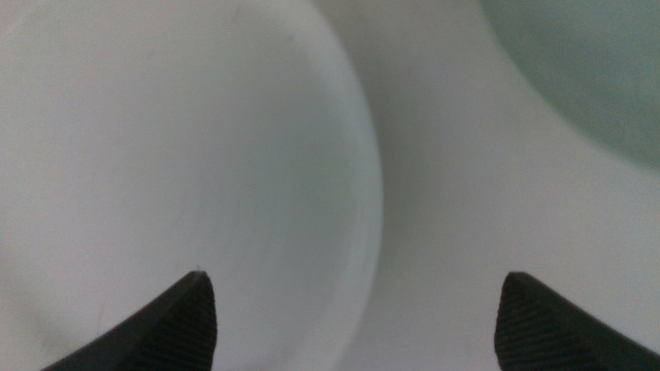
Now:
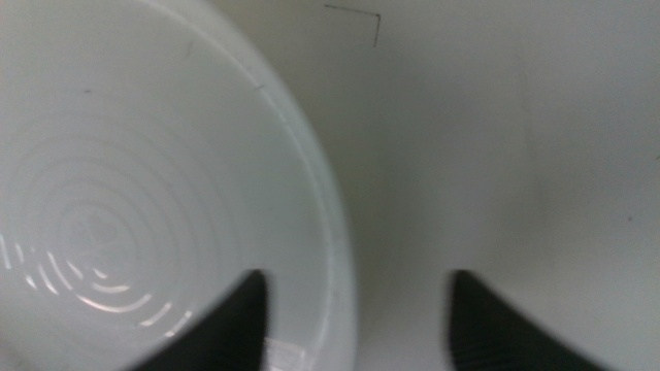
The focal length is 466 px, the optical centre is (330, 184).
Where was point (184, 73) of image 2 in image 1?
out of view
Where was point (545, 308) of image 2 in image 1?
[25, 235]
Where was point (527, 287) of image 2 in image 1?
[10, 224]
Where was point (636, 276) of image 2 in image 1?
[53, 193]
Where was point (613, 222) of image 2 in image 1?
[24, 165]
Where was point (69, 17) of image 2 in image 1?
out of view
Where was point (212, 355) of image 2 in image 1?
on the gripper
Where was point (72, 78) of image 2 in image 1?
out of view
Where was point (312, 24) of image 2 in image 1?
out of view
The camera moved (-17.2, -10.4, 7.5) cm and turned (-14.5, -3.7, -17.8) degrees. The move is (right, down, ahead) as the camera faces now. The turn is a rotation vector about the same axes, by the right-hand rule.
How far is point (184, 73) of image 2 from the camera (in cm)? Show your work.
Same point in image 1: out of view, so can't triangulate
Depth by eye ≈ 13.5 cm
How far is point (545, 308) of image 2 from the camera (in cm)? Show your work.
Same point in image 1: (25, 235)
Lens distortion: small
Without the rotation = (25, 235) rotated by (14.5, 3.7, 17.8) degrees = (75, 28)
Disparity in x = 75 - 545 = -470 px
Pixels from centre = 75 - 330 = -255 px
Depth = (focal length * move right - pixels from centre * move ahead) / disparity = (466 * (-17.2) - (-255) * 7.5) / (-470) = (-8015.2 - (-1912.5)) / (-470) = -6102.7 / (-470) = 13.0 cm
